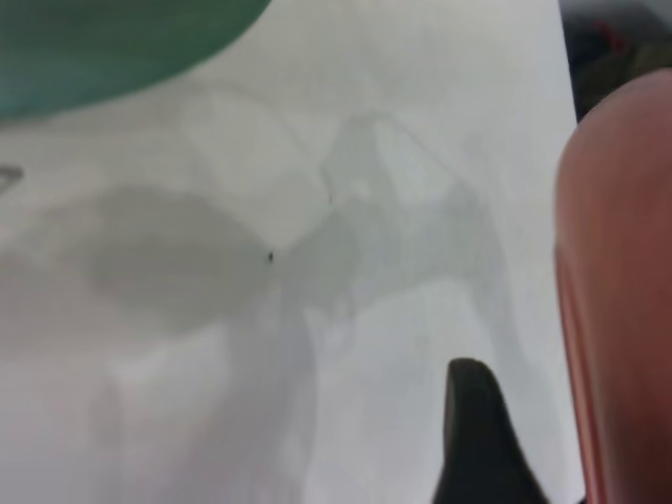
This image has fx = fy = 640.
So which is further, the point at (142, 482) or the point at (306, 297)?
point at (306, 297)

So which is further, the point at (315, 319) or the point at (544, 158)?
point at (544, 158)

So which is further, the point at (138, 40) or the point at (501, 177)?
point at (501, 177)

